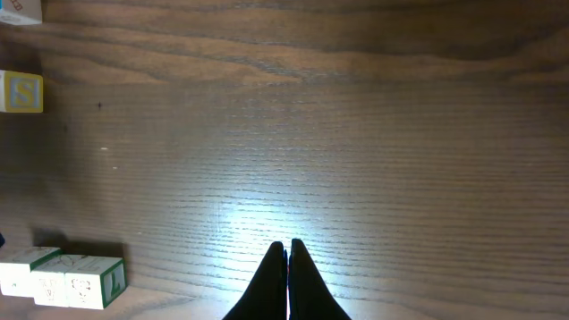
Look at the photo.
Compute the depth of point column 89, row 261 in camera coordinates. 24 cm, roughly.
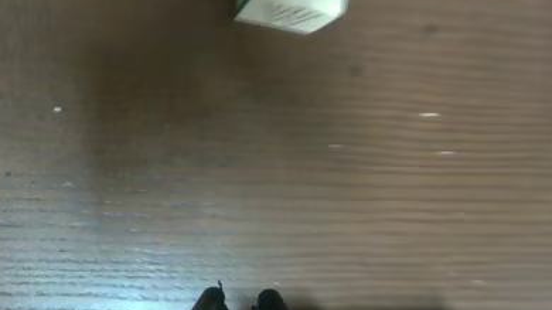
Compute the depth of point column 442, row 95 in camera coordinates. 20 cm, roughly.
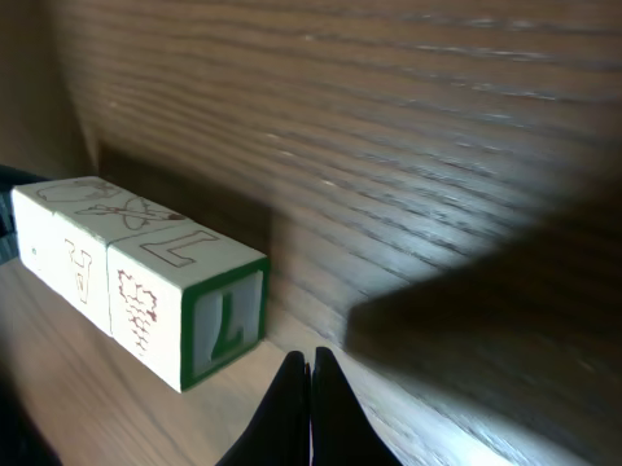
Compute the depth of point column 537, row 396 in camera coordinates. 8 cm, roughly.
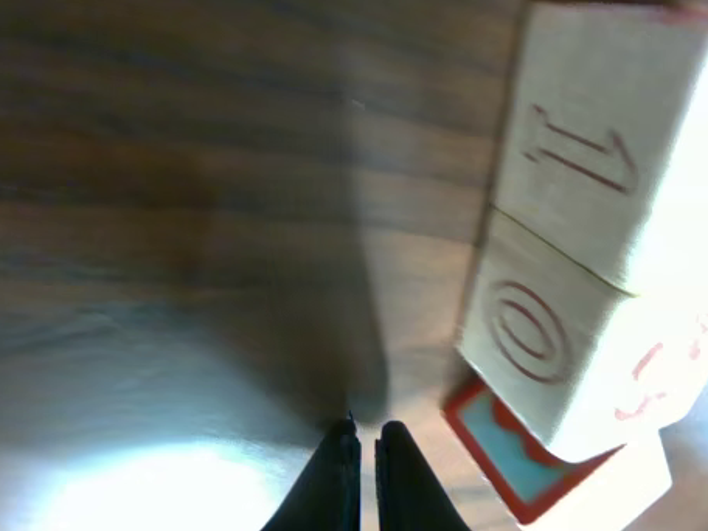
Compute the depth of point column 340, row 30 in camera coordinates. 6 cm, roughly.
